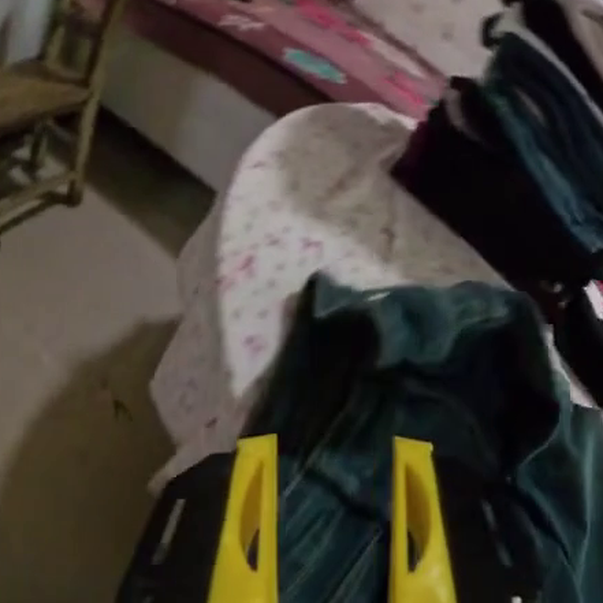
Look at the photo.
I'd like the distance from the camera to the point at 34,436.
About 79.9cm
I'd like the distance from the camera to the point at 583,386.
About 56.6cm
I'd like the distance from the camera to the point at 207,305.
About 30.1cm
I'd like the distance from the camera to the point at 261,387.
About 25.9cm
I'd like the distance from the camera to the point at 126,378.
About 99.6cm
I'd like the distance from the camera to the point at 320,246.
About 38.4cm
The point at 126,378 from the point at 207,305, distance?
About 82.7cm
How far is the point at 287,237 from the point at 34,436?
About 85.9cm
